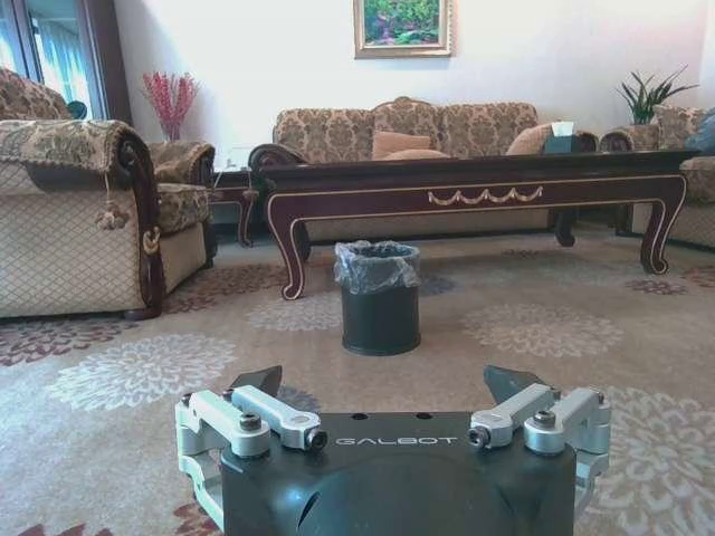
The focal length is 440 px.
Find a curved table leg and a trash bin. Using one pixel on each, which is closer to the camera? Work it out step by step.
Curved table leg: at (562, 233), depth ≈ 254.4 cm
Trash bin: at (375, 274), depth ≈ 111.6 cm
Comparison: 111.6 < 254.4
Closer: trash bin
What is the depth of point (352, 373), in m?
1.089
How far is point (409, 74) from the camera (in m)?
3.627
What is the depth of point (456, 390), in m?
0.978
